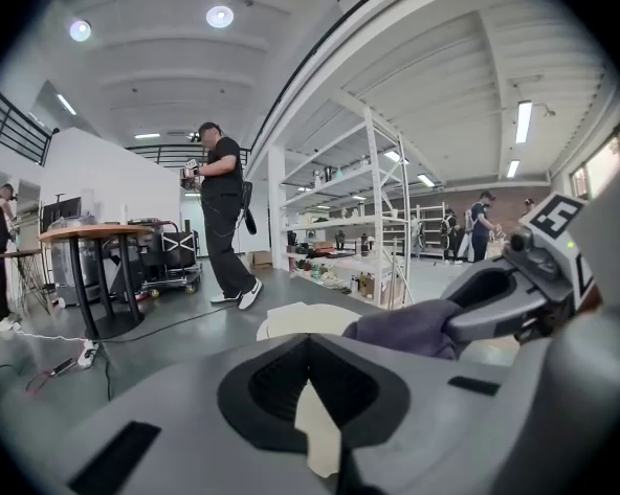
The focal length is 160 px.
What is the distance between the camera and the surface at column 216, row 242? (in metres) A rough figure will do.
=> 1.13 metres
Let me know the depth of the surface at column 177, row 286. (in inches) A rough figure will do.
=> 53 inches
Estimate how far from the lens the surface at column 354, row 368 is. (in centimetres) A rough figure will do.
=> 7 centimetres
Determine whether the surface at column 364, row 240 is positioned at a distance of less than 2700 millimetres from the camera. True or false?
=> True
